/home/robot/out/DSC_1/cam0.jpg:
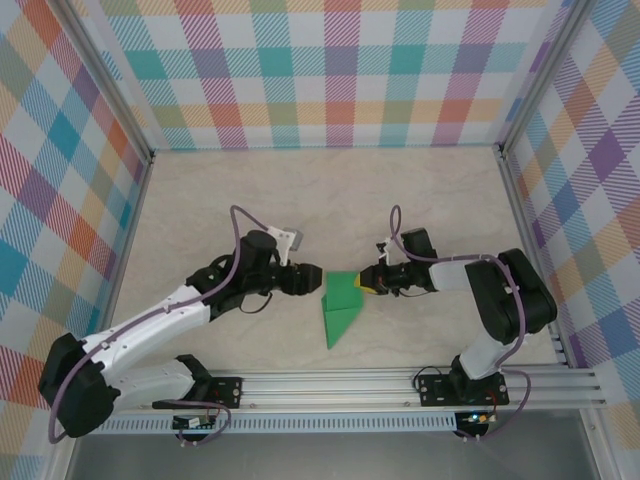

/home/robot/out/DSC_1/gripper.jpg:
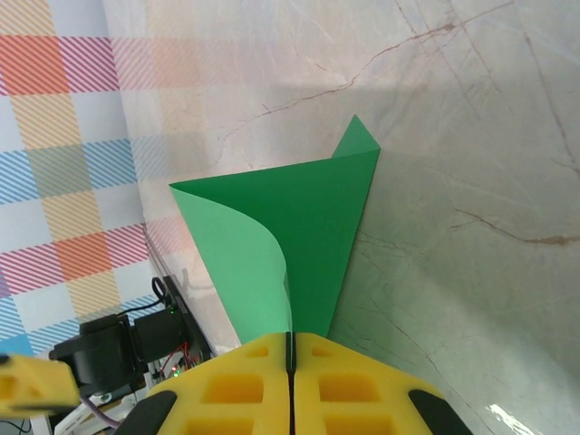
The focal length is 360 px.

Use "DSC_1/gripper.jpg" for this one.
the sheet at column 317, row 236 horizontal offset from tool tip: 0.3 inches to the right.
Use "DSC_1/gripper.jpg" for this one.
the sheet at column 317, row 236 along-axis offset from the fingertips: 1.3 inches.
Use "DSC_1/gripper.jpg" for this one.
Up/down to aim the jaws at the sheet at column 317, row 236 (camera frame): Up.
